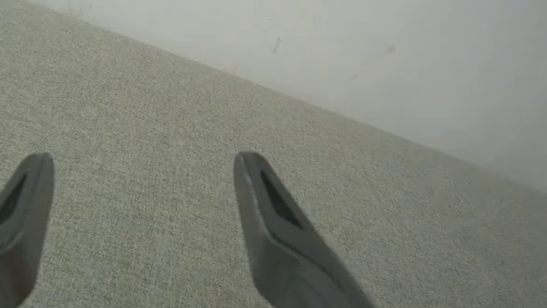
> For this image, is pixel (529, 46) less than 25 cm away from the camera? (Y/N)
N
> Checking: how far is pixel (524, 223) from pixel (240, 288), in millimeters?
311 mm
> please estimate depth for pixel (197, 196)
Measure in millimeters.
272 mm
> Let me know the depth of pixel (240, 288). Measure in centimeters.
23.7 cm
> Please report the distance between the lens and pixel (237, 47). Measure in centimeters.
57.4 cm
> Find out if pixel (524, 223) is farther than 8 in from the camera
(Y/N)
Y
